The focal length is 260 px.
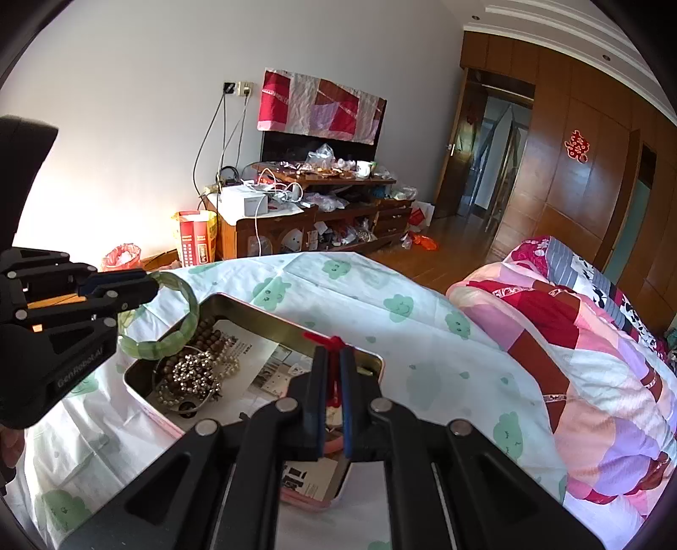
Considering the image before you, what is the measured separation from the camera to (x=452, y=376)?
276 millimetres

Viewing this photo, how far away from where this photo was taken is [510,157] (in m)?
3.09

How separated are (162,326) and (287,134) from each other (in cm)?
134.8

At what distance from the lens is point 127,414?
0.17 metres

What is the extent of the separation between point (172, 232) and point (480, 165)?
435.2 cm

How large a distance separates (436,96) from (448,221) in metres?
1.75

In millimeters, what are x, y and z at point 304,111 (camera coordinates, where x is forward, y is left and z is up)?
(1198, 145, 983)

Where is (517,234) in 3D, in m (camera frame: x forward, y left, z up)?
(2.262, -2.057, 0.596)

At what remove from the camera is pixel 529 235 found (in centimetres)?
212.6

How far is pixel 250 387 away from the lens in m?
0.23

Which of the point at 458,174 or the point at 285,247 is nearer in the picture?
the point at 285,247

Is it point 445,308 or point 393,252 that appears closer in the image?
point 445,308

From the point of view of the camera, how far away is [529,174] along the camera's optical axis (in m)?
1.95

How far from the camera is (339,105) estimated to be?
1305 millimetres

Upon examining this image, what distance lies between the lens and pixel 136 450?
5.62 inches

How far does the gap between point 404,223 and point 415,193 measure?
11.96 inches

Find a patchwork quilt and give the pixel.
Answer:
[593,339]

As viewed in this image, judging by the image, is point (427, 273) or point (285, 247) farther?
point (427, 273)
